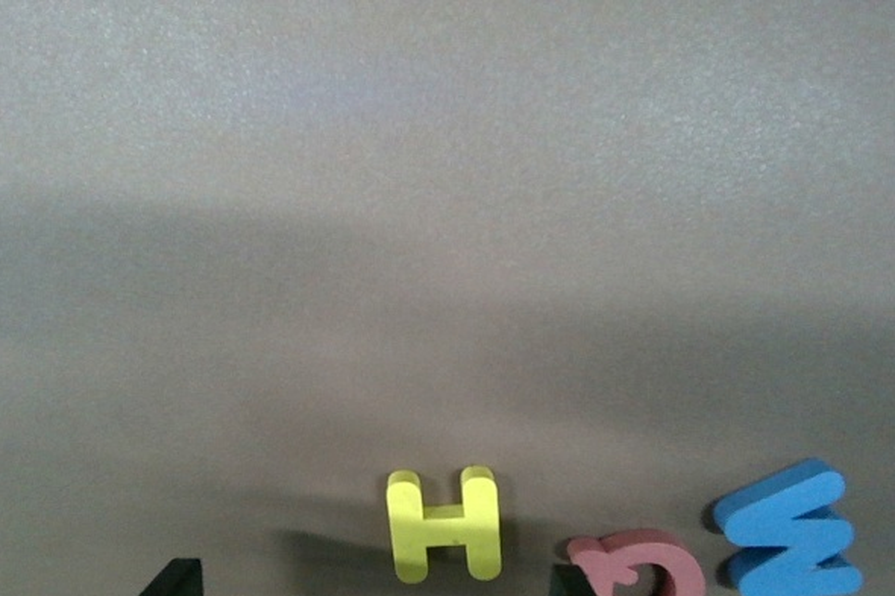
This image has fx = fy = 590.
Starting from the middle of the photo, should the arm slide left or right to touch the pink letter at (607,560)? right
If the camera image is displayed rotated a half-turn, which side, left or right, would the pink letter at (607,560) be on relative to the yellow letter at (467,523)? left
